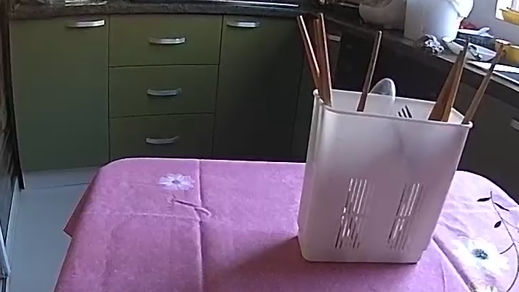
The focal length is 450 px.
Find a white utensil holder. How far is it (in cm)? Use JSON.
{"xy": [382, 167], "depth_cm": 37.8}
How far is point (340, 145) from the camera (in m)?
0.37
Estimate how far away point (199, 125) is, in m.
1.99
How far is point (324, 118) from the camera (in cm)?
36.2
